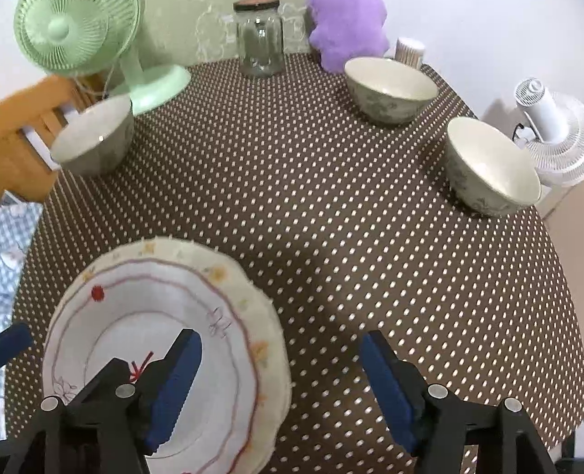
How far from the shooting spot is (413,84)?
0.320 m

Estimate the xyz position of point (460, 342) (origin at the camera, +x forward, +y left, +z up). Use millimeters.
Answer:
(198, -147, -87)

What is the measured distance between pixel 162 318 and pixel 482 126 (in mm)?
374

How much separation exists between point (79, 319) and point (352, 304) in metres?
0.221

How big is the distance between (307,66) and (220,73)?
15.4cm

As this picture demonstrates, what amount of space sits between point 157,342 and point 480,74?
82.2cm

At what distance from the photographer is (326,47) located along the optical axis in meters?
0.382

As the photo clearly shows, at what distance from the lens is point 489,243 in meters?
0.248

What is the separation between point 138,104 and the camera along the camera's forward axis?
1.225ft

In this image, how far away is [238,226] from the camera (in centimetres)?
25.5

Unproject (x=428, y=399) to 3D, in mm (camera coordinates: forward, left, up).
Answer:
(66, -41, -47)

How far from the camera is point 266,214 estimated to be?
26.3 centimetres

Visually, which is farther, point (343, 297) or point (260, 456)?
point (343, 297)

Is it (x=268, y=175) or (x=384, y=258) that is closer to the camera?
(x=384, y=258)

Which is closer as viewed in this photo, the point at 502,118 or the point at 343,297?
the point at 343,297

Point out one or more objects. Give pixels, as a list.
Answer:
- clear glass jar [260, 41]

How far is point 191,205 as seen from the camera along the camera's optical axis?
27.1 centimetres

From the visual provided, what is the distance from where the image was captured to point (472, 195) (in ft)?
0.738
